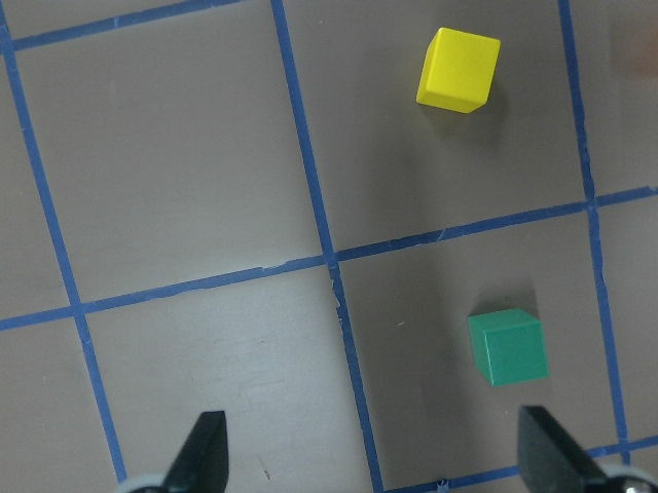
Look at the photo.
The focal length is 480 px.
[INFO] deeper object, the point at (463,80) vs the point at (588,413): the point at (588,413)
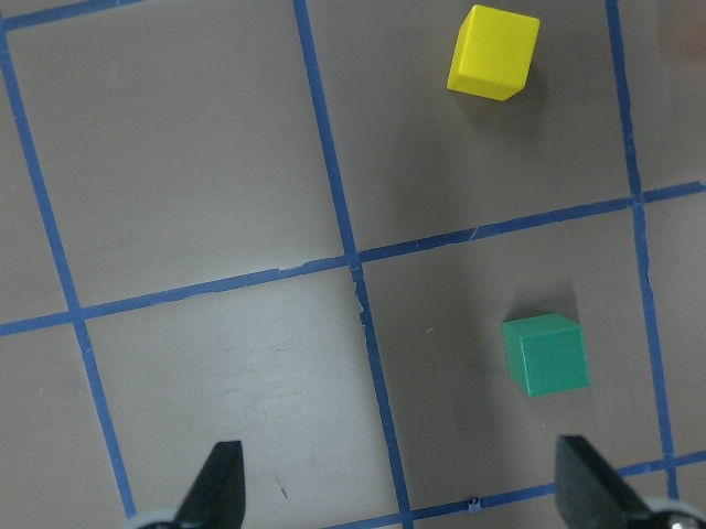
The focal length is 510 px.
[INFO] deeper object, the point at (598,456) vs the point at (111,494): the point at (111,494)
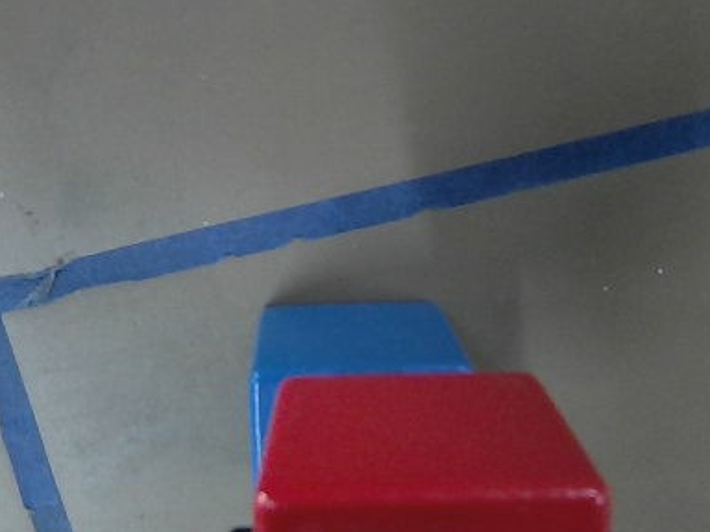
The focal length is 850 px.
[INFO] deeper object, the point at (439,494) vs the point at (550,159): the point at (550,159)
